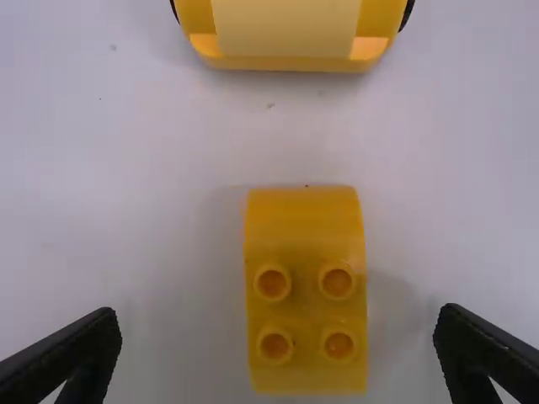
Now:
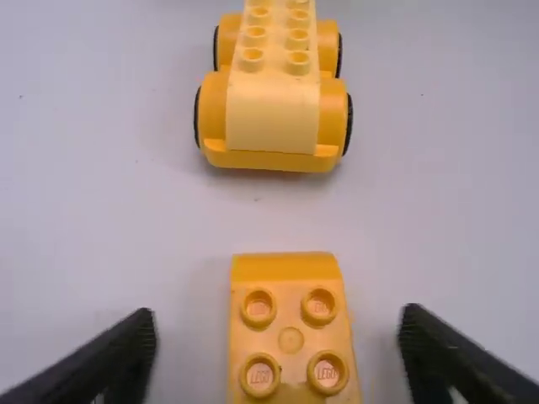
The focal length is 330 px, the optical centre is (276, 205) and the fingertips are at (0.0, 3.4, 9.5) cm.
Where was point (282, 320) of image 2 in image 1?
[297, 288]
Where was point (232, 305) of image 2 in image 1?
[246, 274]
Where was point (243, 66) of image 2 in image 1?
out of view
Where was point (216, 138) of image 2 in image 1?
[204, 33]
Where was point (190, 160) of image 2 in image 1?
[178, 44]
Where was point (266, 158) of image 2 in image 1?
[278, 63]
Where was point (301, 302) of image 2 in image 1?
[316, 273]
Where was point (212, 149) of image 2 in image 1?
[203, 52]
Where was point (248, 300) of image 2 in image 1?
[263, 268]
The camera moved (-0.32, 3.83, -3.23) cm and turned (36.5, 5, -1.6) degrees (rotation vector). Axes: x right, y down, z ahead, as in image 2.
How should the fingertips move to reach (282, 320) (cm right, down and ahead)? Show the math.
Match in image 1: (297, 288)
Lens distortion: small
Without the rotation = (297, 288) rotated by (-36.5, -5, 1.6) degrees = (263, 607)
Disparity in y = 607 − 320 = 287 px
Pixels from centre = 607 − 205 = 402 px
Depth = (focal length × move down − pixels from centre × move ahead) / disparity = (330 × 3.83 − 402 × (-3.23)) / 287 = (1263.9 − (-1298.46)) / 287 = 2562.36 / 287 = 8.9 cm
Right of the camera = (x − centre x) × depth / focal length = (282 − 276) × 8.9 / 330 = 0.2 cm
Down from the camera = (y − centre y) × depth / focal length = (320 − 205) × 8.9 / 330 = 3.1 cm
Offset = (right, down, depth) − fingertips = (0.2, 3.1, 8.9) − (0.0, 3.4, 9.5) = (0.2, -0.3, -0.6) cm
Between the fingers? yes
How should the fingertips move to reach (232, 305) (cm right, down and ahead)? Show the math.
Match in image 1: (246, 274)
Lens distortion: small
Without the rotation = (246, 274) rotated by (-36.5, -5, 1.6) degrees = (187, 578)
Disparity in y = 578 − 305 = 273 px
Pixels from centre = 578 − 205 = 373 px
Depth = (focal length × move down − pixels from centre × move ahead) / disparity = (330 × 3.83 − 373 × (-3.23)) / 273 = (1263.9 − (-1204.79)) / 273 = 2468.69 / 273 = 9.0 cm
Right of the camera = (x − centre x) × depth / focal length = (232 − 276) × 9.0 / 330 = -1.2 cm
Down from the camera = (y − centre y) × depth / focal length = (305 − 205) × 9.0 / 330 = 2.7 cm
Offset = (right, down, depth) − fingertips = (-1.2, 2.7, 9.0) − (0.0, 3.4, 9.5) = (-1.2, -0.7, -0.5) cm
Between the fingers? yes
